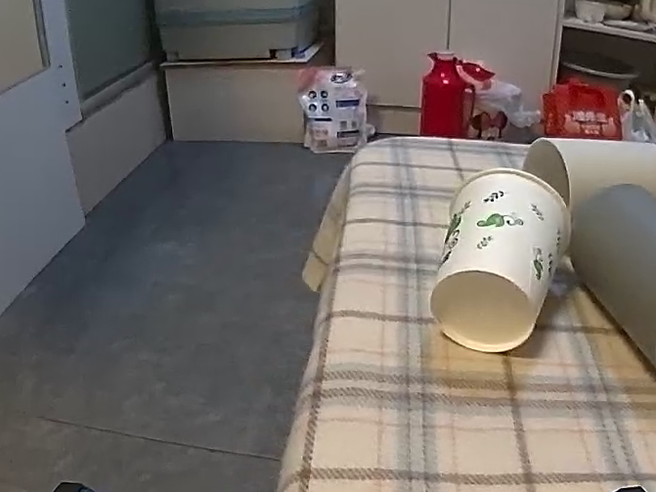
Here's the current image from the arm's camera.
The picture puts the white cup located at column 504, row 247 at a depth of 28.1 cm.
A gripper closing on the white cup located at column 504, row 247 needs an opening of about 5.6 cm.
